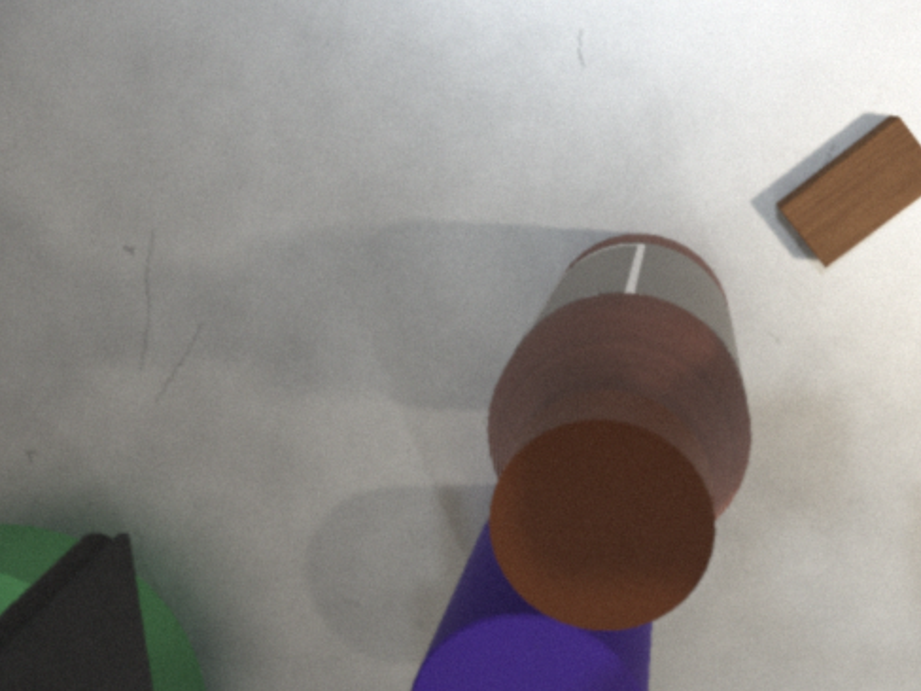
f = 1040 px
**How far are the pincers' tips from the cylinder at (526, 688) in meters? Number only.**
0.102

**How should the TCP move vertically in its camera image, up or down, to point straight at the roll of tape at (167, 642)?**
down

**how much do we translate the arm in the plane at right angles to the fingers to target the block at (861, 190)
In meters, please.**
0.050 right, then 0.024 up

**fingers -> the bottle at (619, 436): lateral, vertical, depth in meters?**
0.002 left, then 0.009 up, then 0.029 forward

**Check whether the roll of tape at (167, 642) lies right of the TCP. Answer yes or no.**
No

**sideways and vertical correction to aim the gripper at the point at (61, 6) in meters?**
0.136 left, then 0.063 up

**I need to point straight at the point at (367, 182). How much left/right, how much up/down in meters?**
0.064 left, then 0.023 up

